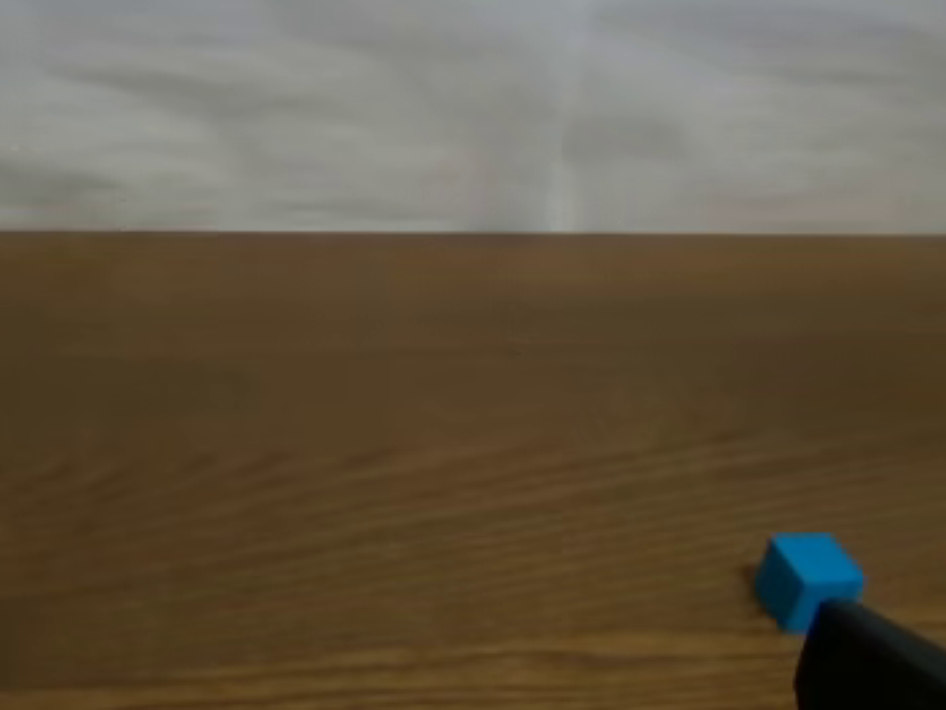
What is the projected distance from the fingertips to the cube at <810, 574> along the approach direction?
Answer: 0.196 m.
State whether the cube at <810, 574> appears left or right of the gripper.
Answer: Right.
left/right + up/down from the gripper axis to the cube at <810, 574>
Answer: Right 0.157 m and down 0.158 m.
